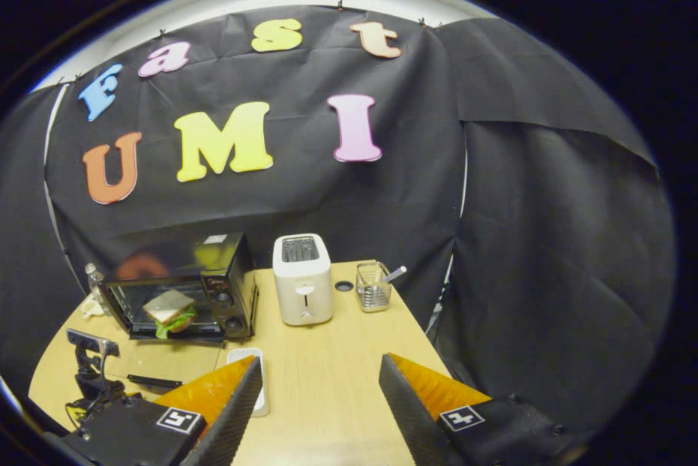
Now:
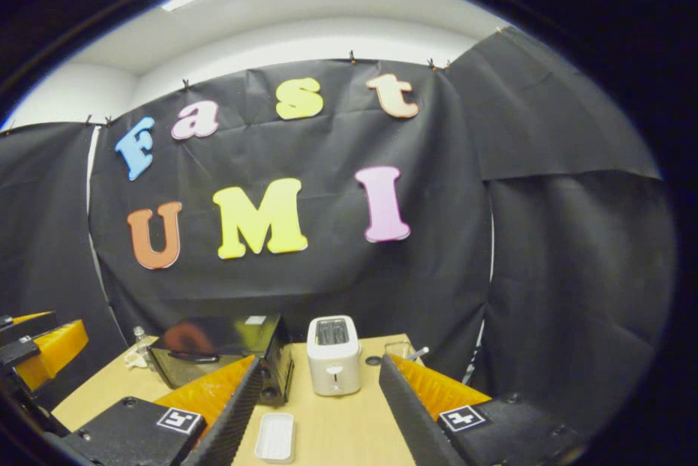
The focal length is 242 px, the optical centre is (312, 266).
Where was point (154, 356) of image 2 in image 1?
[107, 295]
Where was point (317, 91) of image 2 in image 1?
[297, 30]
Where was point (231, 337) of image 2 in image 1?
[188, 258]
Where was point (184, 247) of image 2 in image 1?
[141, 175]
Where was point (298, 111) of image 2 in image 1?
[274, 45]
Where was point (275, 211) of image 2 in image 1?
[240, 132]
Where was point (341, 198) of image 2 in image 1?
[311, 120]
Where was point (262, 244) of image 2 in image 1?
[225, 164]
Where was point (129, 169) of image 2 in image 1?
[89, 112]
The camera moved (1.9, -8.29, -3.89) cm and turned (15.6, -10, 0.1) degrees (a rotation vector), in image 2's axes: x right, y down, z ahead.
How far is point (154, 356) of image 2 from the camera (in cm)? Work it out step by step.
Match in image 1: (107, 295)
Lens distortion: too large to triangulate
Depth ≈ 48.8 cm
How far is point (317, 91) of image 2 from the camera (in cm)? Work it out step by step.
Match in image 1: (297, 30)
Lens distortion: too large to triangulate
Depth ≈ 76.3 cm
